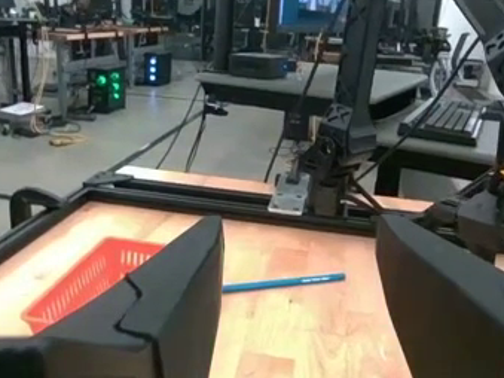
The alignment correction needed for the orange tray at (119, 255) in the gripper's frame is 16.1cm left and 21.6cm down.
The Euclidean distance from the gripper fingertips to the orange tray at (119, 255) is 43.7cm.
